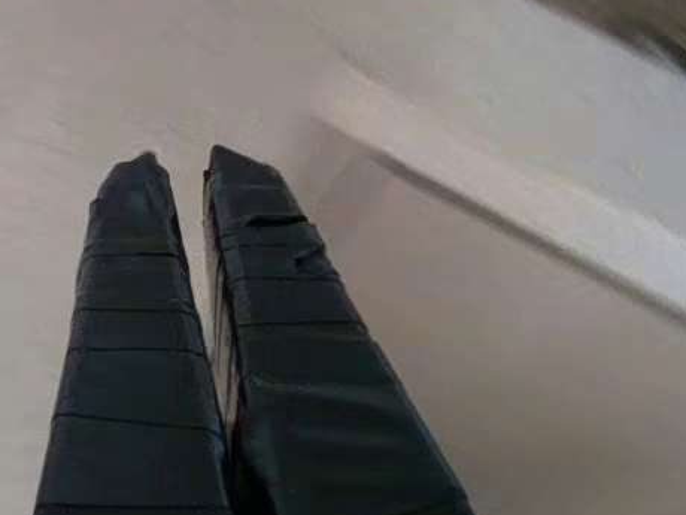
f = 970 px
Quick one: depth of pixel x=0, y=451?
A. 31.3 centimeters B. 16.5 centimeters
A.
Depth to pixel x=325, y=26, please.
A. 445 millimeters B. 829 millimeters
A.
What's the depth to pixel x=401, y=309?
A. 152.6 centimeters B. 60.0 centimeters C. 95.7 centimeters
B.
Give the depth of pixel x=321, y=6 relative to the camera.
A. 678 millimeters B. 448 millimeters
B.
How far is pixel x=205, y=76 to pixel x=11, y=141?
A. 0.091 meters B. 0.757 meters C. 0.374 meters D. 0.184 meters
A.
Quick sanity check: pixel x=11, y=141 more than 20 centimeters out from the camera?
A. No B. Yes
B.
